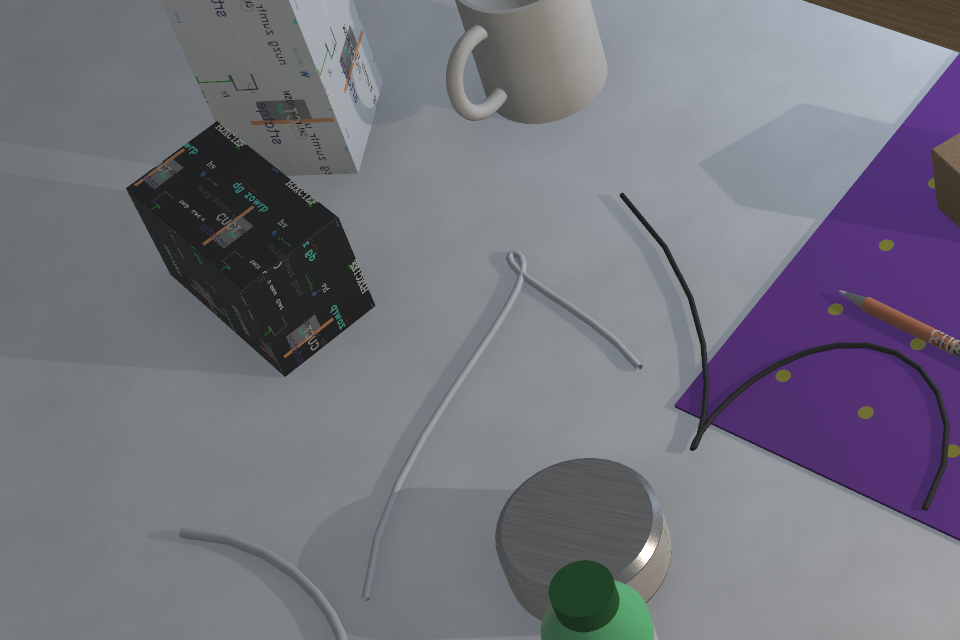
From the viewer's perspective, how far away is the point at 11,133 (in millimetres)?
1453

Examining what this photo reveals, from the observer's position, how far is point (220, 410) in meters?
1.26

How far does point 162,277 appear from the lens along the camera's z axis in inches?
52.59

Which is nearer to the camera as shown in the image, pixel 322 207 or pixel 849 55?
pixel 322 207

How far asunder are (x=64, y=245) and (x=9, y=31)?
221 mm

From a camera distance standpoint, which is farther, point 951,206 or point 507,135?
point 507,135

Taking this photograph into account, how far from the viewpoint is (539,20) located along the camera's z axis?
128.3 centimetres

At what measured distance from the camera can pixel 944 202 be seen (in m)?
1.21

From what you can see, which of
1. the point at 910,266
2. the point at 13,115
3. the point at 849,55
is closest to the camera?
the point at 910,266

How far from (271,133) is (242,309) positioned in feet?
0.48

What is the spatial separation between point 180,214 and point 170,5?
120 mm

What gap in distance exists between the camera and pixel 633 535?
1.09m

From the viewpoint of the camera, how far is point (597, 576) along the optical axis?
1.00 meters

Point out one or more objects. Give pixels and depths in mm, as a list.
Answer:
- can (582,527): 1105 mm

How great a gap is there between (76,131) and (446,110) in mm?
249

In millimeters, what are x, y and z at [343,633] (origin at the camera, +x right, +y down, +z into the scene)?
(-69, 159, 1135)

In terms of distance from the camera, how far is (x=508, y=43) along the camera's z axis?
1295mm

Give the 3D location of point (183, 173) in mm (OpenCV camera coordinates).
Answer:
(-169, -84, 1274)
